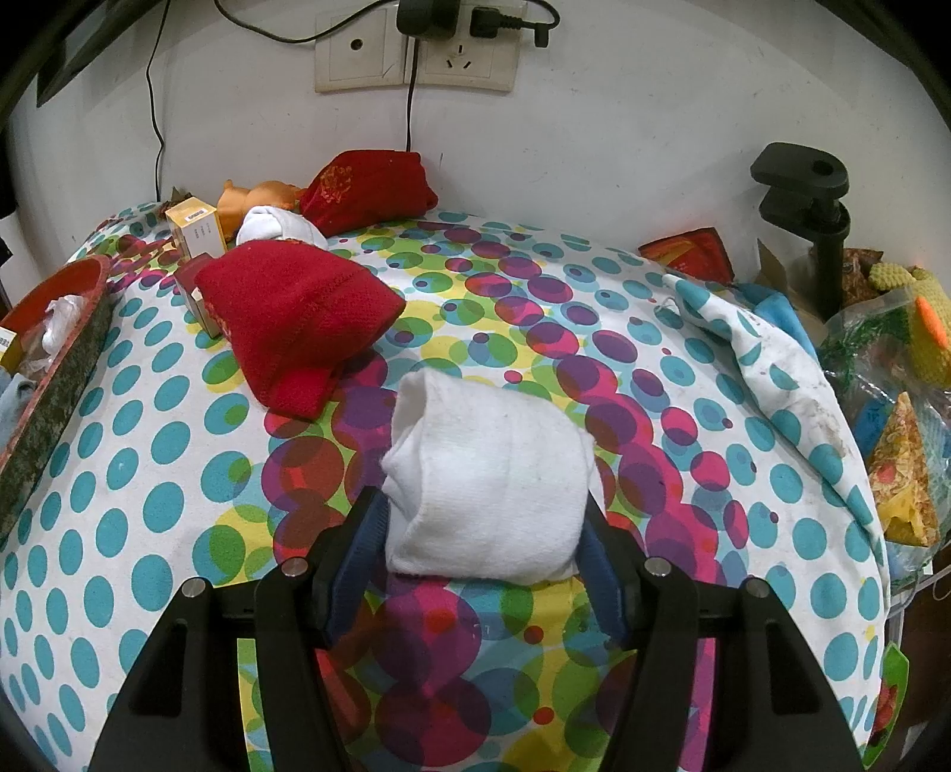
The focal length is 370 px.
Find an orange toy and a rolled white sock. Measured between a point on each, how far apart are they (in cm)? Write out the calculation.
Orange toy: pixel (256, 199), depth ≈ 21.8 cm
Rolled white sock: pixel (488, 475), depth ≈ 9.3 cm
Gap in the image plane ≈ 25.1 cm
Depth gap = 21.8 - 9.3 = 12.5 cm
Distance = √(gap in the image plane² + depth gap²) = √(25.1² + 12.5²) = 28.0 cm
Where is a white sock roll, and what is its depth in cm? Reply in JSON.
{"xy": [280, 229], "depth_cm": 17.9}
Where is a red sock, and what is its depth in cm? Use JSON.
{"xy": [298, 315], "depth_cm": 12.5}
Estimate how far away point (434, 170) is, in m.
0.260
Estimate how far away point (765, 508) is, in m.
0.132
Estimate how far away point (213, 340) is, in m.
0.168
